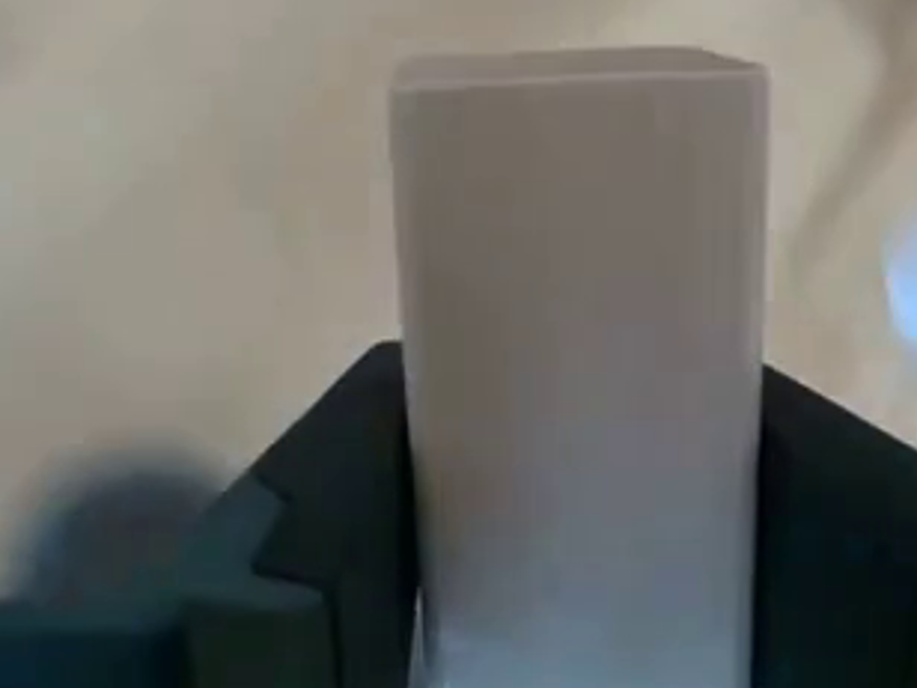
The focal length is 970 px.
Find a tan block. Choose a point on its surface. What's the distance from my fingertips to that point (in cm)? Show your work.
Where the fingertips would meet: pixel (557, 400), depth ≈ 10.9 cm
Tan block: pixel (579, 272), depth ≈ 8.1 cm
Forward = object depth − fingertip depth = 8.1 − 10.9 = -2.8 cm
Right of the fingertips ≈ -0.1 cm
Down from the fingertips ≈ -1.5 cm
Straight-line distance = √(forward² + right² + down²) = √((-2.8)² + (-0.1)² + (-1.5)²) = 3.2 cm
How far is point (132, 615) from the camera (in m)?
0.037
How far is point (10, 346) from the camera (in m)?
0.266
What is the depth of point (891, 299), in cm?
36.7
